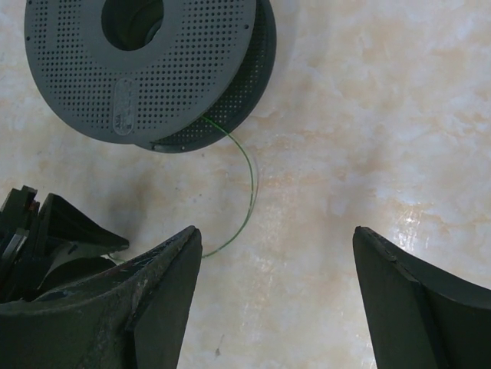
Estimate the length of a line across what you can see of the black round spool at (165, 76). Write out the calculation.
Physical size: about 19.4 cm
Endpoints: (33, 76), (268, 76)
Size in the image = 268 - 33 = 235 px
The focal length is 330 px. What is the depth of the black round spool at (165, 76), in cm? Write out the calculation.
Distance from the camera = focal length * physical size / size in the image = 330 * 19.4 / 235 = 27.2 cm
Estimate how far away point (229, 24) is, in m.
0.235
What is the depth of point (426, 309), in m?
0.076
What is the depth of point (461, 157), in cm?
26.5
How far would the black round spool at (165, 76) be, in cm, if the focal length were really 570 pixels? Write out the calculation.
Distance from the camera = focal length * physical size / size in the image = 570 * 19.4 / 235 = 47.1 cm
